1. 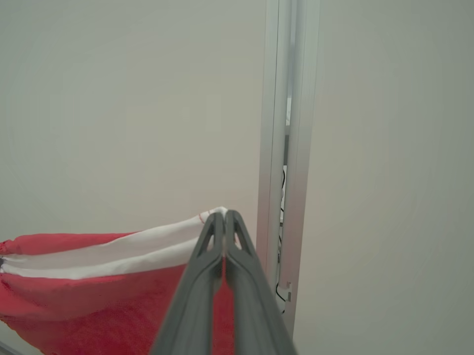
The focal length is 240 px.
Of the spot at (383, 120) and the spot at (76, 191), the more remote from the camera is the spot at (76, 191).
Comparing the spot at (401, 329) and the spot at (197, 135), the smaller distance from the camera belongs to the spot at (401, 329).
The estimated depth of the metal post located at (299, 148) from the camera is 417 millimetres.
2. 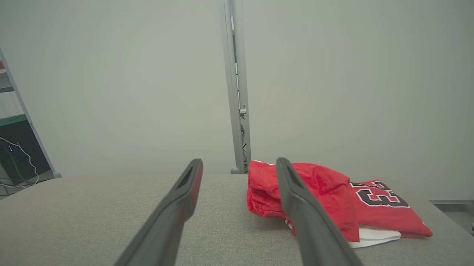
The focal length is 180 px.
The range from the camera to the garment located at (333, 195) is 279 millimetres.
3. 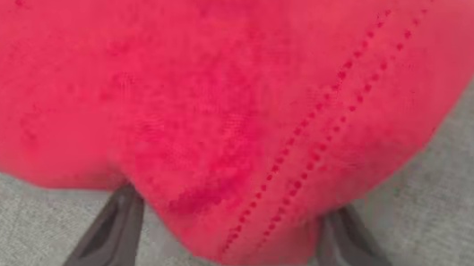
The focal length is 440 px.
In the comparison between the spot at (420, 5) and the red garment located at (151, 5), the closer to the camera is the spot at (420, 5).
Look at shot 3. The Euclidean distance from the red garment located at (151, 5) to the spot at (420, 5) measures 57 millimetres.
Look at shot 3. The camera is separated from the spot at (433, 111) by 82 millimetres.
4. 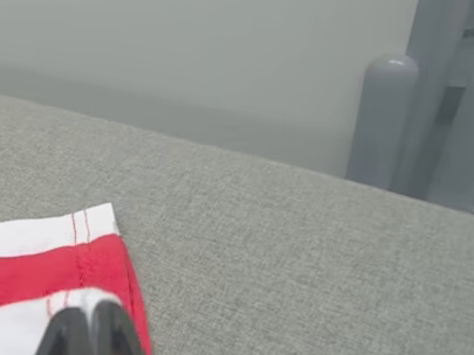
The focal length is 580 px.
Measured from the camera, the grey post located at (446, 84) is 505 millimetres away.
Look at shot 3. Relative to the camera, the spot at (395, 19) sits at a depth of 83 millimetres.
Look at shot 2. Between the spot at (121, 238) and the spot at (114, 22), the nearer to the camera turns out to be the spot at (121, 238).
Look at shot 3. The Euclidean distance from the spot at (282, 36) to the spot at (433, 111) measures 33 millimetres.
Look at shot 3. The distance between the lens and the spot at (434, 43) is 82 millimetres.
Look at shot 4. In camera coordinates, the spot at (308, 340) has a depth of 202 millimetres.
